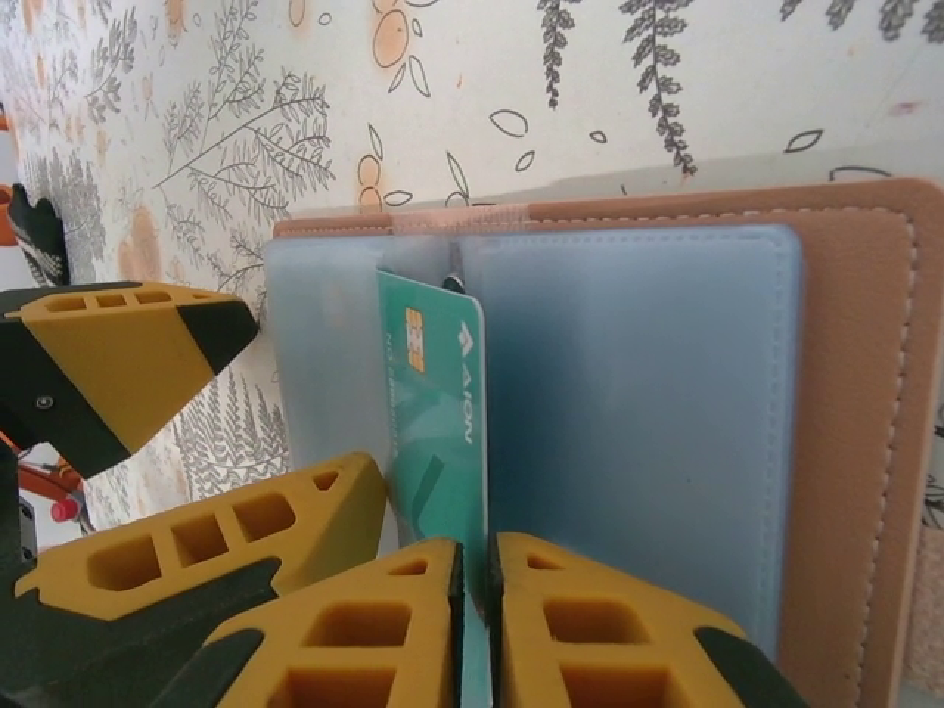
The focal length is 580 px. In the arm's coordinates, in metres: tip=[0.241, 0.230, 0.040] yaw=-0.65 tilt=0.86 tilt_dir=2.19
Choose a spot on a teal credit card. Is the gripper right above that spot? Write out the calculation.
Teal credit card: at (441, 427)
Spot straight below the gripper: (477, 564)
Error right in the image: about -0.012 m
Error up in the image: about 0.020 m
Image right, in the arm's axes = (cos(yaw), sin(yaw)) = (cos(-0.65), sin(-0.65)) = (0.796, -0.605)
Image up, in the arm's axes = (-sin(yaw), cos(yaw)) = (0.605, 0.796)
Move = error right * image right + error up * image up = -0.012 * (0.796, -0.605) + 0.020 * (0.605, 0.796) = (0.003, 0.023) m
Goal = tip + move = (0.241, 0.230) + (0.003, 0.023) = (0.244, 0.253) m
Distance to move = sqrt(0.003^2 + 0.023^2) = 0.023 m
Lined up (within 0.02 m)? 0.023 >= 0.02, so no
